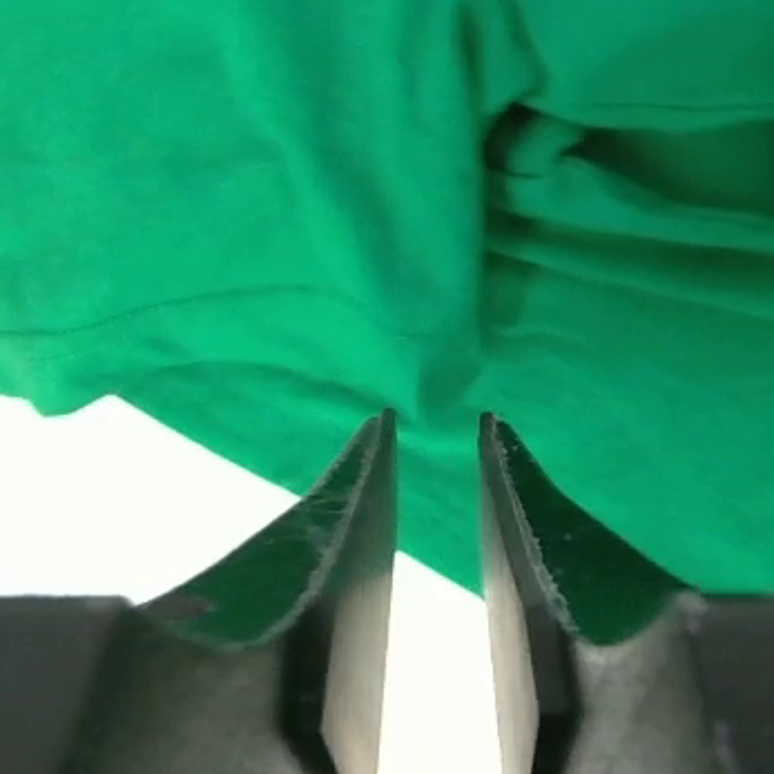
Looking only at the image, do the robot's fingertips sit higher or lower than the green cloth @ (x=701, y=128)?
lower
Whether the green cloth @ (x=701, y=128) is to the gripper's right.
yep
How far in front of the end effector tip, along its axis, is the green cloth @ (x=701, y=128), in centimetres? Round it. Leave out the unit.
3
